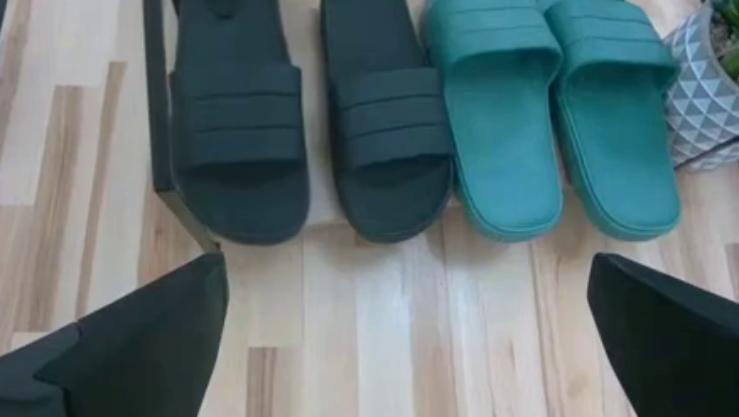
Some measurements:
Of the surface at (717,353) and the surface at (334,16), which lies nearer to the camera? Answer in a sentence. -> In this photo, of the surface at (717,353) and the surface at (334,16), the one closer to the camera is the surface at (717,353).
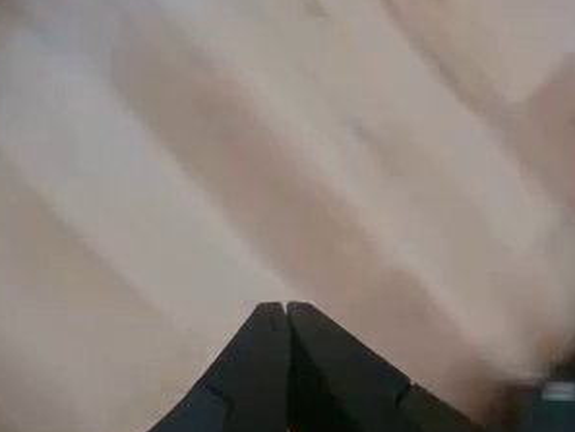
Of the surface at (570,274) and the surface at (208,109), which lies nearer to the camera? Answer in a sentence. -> In this photo, of the surface at (570,274) and the surface at (208,109), the one closer to the camera is the surface at (208,109).
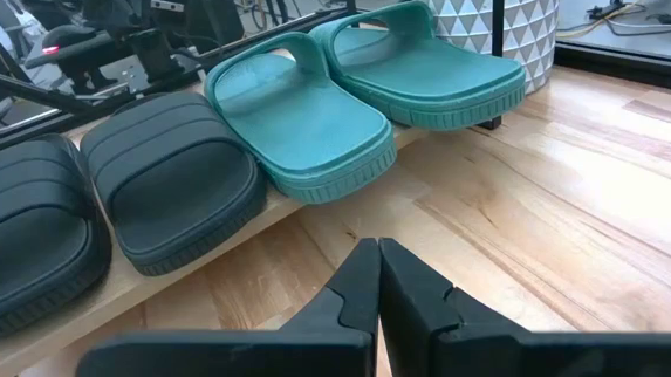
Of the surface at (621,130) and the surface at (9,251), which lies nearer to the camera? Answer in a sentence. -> In this photo, of the surface at (621,130) and the surface at (9,251), the one closer to the camera is the surface at (9,251).
